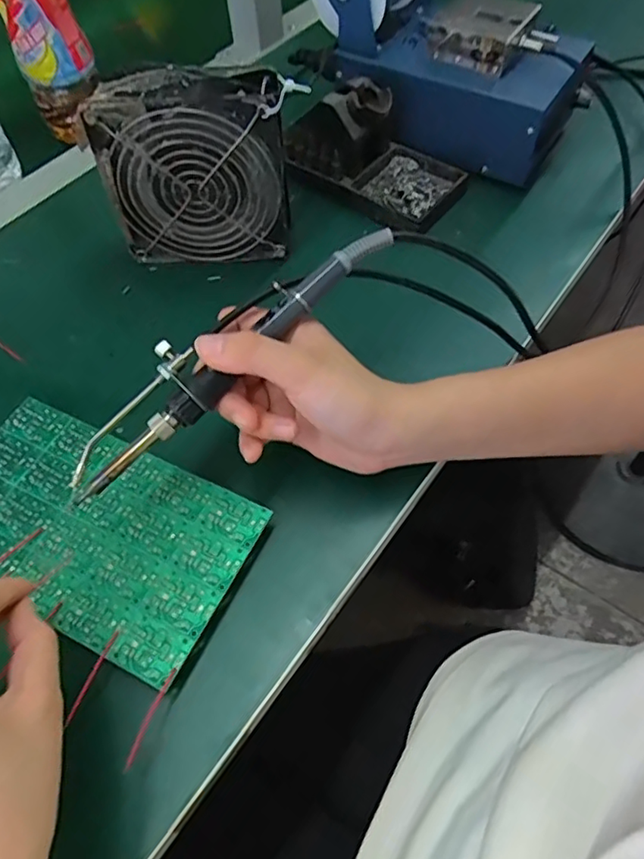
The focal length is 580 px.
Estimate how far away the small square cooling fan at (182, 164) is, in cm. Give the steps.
Edges: (80, 140), (282, 140)
Real size across the view ≈ 13.9 cm
Size in pixels = 282 − 80 = 202 px
Depth = focal length × real size ÷ size in pixels = 580 × 13.9 ÷ 202 = 39.9 cm
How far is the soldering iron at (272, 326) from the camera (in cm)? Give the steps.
Edges: (75, 494), (391, 231)
Real size across the view ≈ 21.4 cm
Size in pixels = √((391 − 75)² + (494 − 231)²) = 411 px
Depth = focal length × real size ÷ size in pixels = 580 × 21.4 ÷ 411 = 30.2 cm
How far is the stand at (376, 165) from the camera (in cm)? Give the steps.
Edges: (316, 104), (430, 228)
Real size across the view ≈ 13.3 cm
Size in pixels = √((430 − 316)² + (228 − 104)²) = 168 px
Depth = focal length × real size ÷ size in pixels = 580 × 13.3 ÷ 168 = 45.9 cm
